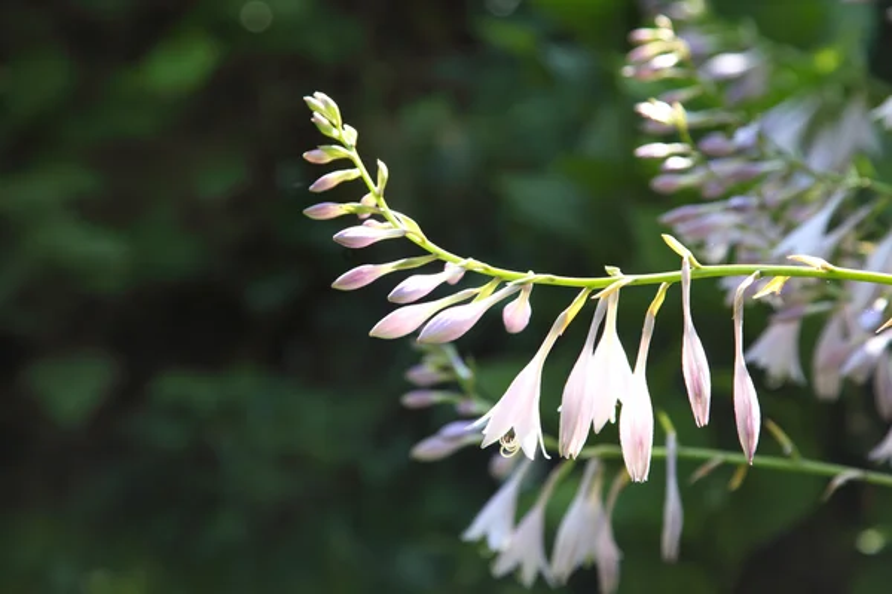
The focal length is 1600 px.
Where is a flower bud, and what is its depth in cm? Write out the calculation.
Position in the image: (415, 315)
Edges: (369, 334), (477, 290)
Size in the image = √((477 - 369)² + (334 - 290)²) = 117 px
Real size ≈ 2.9 cm
Distance from the camera = focal length × real size / size in the image = 1600 × 2.9 / 117 = 39.7 cm
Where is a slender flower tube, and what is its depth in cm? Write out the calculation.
Position in the image: (640, 404)
Edges: (632, 478), (660, 285)
Size in the image = √((660 - 632)² + (478 - 285)²) = 195 px
Real size ≈ 4.7 cm
Distance from the camera = focal length × real size / size in the image = 1600 × 4.7 / 195 = 38.6 cm
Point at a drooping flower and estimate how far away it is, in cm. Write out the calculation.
Position in the image: (745, 382)
Edges: (741, 282), (750, 462)
Size in the image = √((750 - 741)² + (462 - 282)²) = 180 px
Real size ≈ 4.3 cm
Distance from the camera = focal length × real size / size in the image = 1600 × 4.3 / 180 = 38.2 cm
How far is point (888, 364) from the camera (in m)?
0.529
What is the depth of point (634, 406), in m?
0.388
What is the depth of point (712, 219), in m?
0.526
